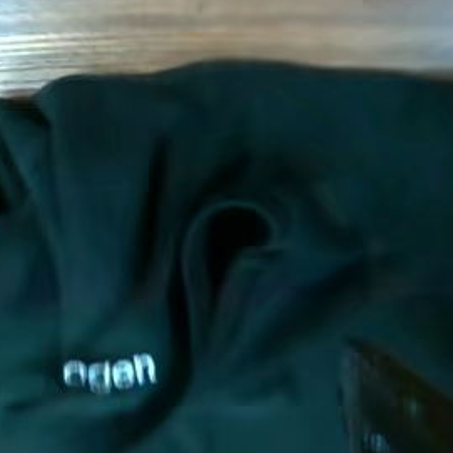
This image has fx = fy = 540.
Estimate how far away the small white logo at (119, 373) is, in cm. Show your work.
True span: about 2.9 cm
Opposite edges: (64, 378), (154, 371)
Span in pixels = sqrt((154 - 64)^2 + (378 - 371)^2) = 90 px
Distance = focal length * true span / span in pixels = 540 * 2.9 / 90 = 17.4 cm
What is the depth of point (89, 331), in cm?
17.2
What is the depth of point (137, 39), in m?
0.21
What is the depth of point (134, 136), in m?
0.19
